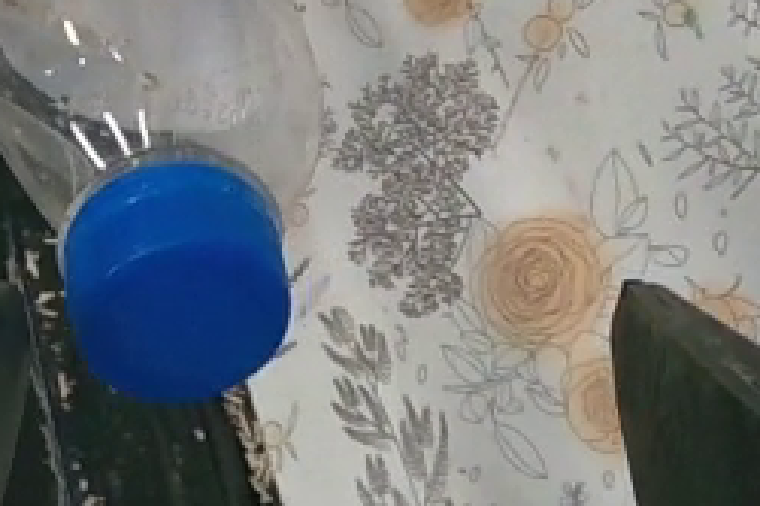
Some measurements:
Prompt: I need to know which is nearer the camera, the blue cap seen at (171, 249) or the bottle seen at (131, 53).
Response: The blue cap.

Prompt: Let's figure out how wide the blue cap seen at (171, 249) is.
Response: 2.9 cm.

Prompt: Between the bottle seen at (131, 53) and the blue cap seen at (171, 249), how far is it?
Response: 3.9 cm.

